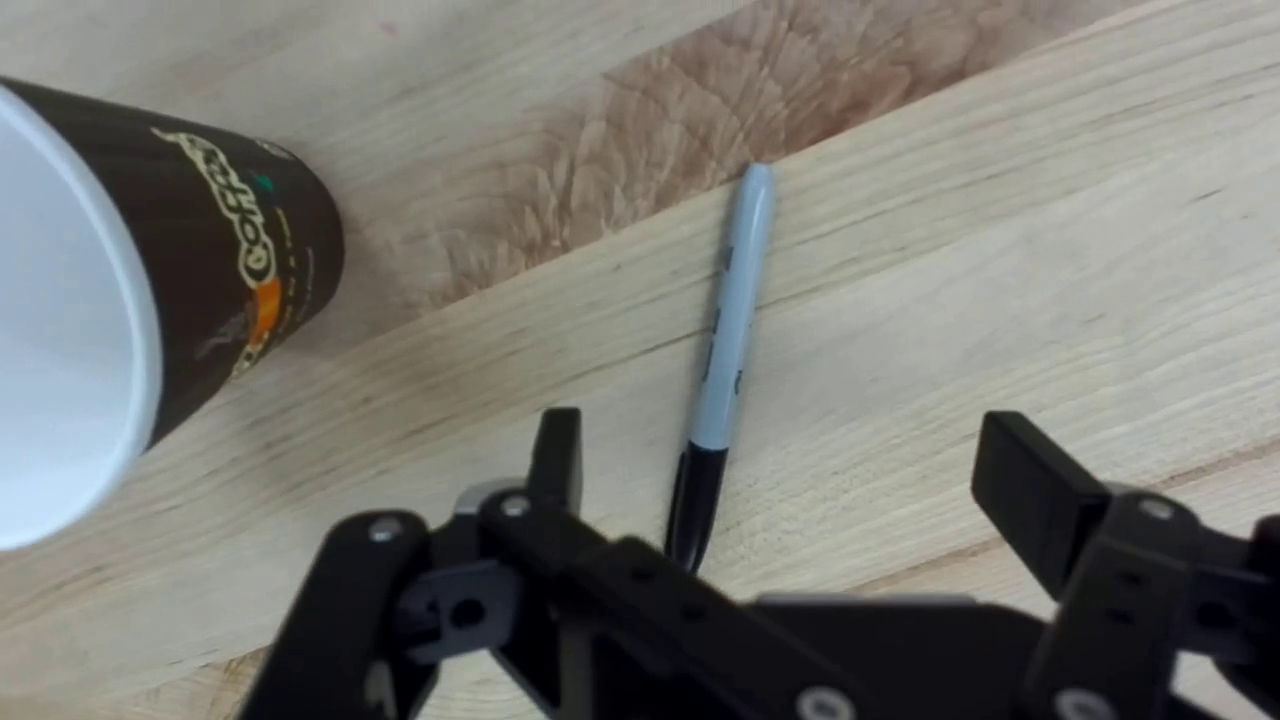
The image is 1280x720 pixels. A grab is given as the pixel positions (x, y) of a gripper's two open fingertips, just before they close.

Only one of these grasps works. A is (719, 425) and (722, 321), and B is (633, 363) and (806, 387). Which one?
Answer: B

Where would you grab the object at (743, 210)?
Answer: [[666, 367], [774, 382]]

